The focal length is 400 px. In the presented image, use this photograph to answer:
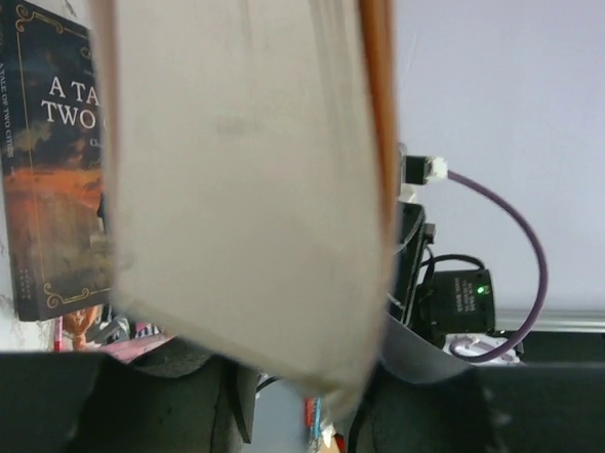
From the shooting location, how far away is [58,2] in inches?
12.15

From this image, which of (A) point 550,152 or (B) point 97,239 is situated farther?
(A) point 550,152

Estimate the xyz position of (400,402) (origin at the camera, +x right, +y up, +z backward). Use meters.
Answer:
(0.012, -0.022, -0.049)

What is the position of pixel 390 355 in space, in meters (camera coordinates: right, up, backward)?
(0.016, -0.024, -0.075)

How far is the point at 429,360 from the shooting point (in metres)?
0.07

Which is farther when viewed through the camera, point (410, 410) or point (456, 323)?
point (456, 323)

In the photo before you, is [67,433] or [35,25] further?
[35,25]

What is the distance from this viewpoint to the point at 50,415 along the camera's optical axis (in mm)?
31

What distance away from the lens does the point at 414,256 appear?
28.1cm

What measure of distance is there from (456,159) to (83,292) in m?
0.60

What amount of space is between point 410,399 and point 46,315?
284 mm

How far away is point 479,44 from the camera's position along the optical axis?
578mm

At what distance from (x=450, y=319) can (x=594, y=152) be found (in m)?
0.49

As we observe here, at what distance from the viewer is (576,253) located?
2.408 feet

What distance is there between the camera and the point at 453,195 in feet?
2.35

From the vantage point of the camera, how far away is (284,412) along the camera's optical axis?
30.65 inches

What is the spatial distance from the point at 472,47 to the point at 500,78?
0.213 feet

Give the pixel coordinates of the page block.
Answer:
[245, 187]
